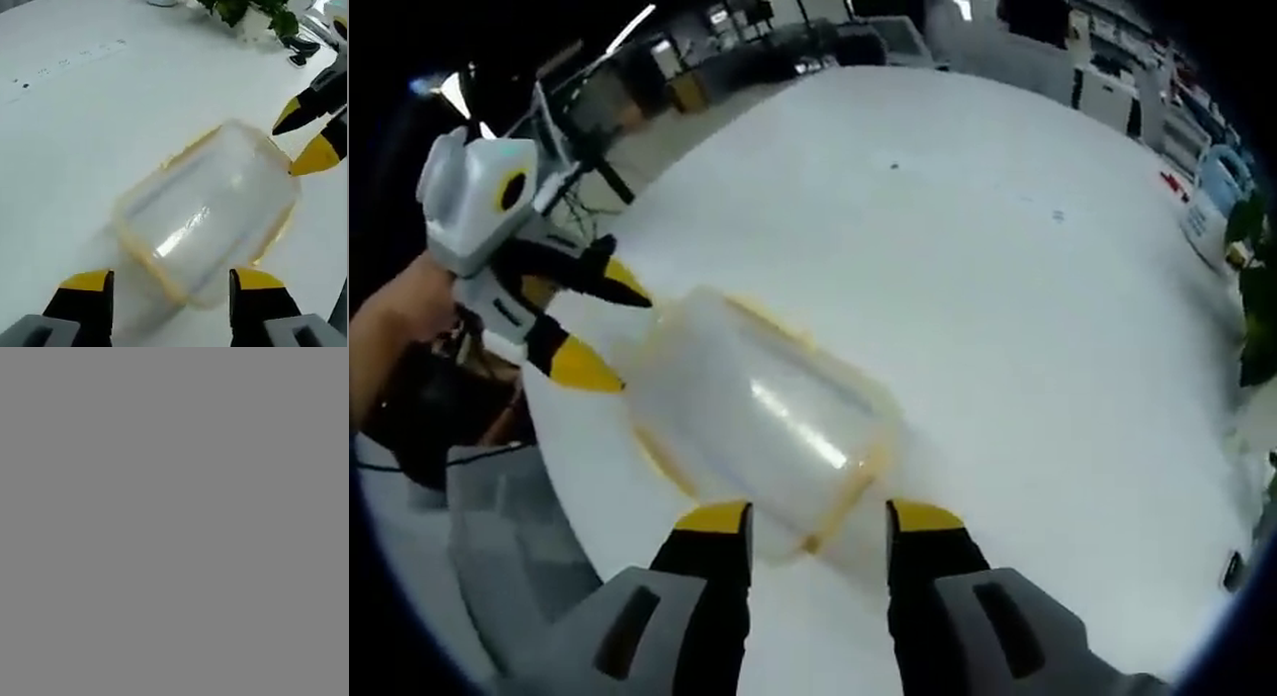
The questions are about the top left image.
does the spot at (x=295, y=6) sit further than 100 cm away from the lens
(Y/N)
Y
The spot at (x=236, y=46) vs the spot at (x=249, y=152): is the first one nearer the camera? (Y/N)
N
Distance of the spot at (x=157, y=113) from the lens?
29.3 cm
